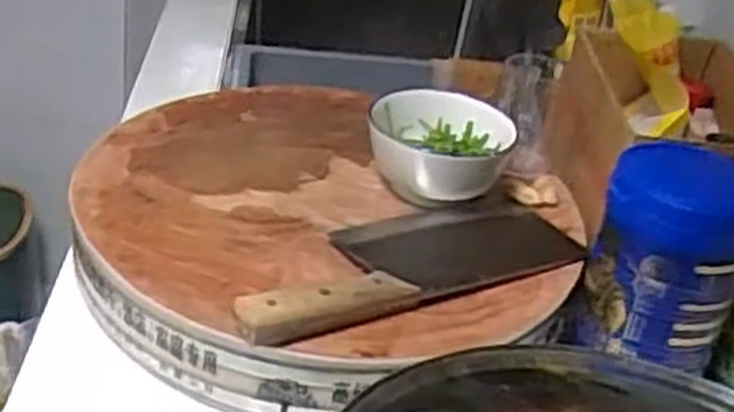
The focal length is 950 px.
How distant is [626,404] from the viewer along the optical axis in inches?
21.36

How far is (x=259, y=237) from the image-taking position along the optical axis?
0.775 metres

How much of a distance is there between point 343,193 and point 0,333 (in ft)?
1.178

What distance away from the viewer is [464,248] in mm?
786

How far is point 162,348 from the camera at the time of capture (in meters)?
0.692

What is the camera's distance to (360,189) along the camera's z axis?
861 millimetres

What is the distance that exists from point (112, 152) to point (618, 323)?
0.459 m

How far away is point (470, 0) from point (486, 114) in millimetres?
936

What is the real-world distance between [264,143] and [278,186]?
102 millimetres

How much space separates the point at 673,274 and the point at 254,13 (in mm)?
1291

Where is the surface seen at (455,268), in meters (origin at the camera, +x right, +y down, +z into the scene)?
(0.066, 0.048, 0.752)

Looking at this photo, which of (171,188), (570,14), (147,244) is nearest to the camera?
(147,244)

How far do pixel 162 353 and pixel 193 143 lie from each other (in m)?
0.272

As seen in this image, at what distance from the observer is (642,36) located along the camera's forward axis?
91.8cm

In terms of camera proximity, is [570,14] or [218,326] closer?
[218,326]

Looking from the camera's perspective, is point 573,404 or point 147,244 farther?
point 147,244

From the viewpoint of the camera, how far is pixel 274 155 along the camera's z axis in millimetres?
904

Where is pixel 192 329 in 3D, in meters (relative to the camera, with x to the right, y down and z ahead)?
(-0.123, 0.087, 0.666)

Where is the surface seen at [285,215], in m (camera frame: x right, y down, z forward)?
(-0.069, 0.008, 0.806)

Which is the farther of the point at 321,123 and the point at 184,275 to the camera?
the point at 321,123

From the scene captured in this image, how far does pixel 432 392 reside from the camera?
1.740 feet

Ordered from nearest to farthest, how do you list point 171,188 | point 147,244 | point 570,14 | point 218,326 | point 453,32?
point 218,326 → point 147,244 → point 171,188 → point 570,14 → point 453,32

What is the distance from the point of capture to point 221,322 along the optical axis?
658 mm
